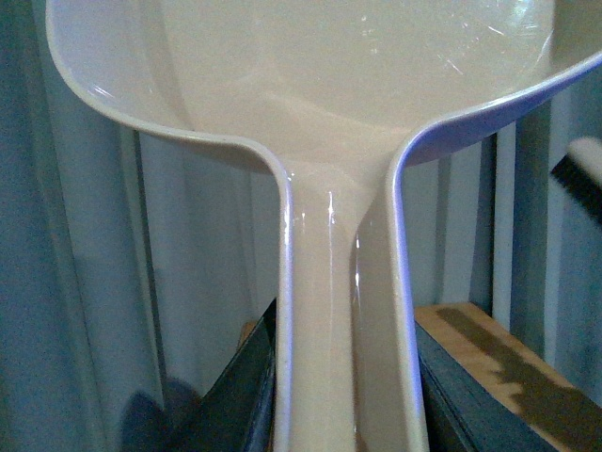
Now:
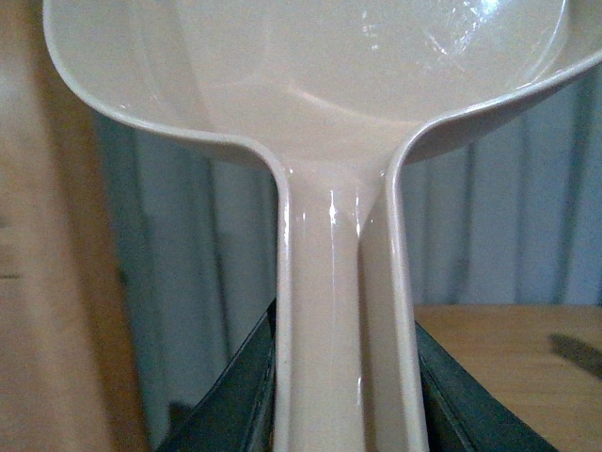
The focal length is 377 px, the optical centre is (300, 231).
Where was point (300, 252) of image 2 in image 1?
moved
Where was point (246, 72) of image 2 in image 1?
[250, 73]
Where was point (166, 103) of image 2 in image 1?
[169, 103]
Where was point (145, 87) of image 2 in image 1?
[148, 87]
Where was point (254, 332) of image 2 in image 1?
on the gripper
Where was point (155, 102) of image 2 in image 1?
[158, 102]
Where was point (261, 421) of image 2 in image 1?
on the gripper
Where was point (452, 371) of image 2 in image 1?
on the gripper
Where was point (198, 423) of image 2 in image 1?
on the gripper
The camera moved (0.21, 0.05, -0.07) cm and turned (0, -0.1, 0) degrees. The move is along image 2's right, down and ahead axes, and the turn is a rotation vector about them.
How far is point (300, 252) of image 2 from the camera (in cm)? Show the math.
In image 1: it moved, so can't triangulate
Depth: about 9.3 cm
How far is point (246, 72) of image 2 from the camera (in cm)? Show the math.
In image 1: (250, 73)
Lens distortion: small
With the camera's turn undone = (250, 73) rotated by (0, 0.1, 0) degrees = (251, 73)
Disparity in x = 251 - 246 = 5 px, too small to triangulate
Depth: about 18.4 cm
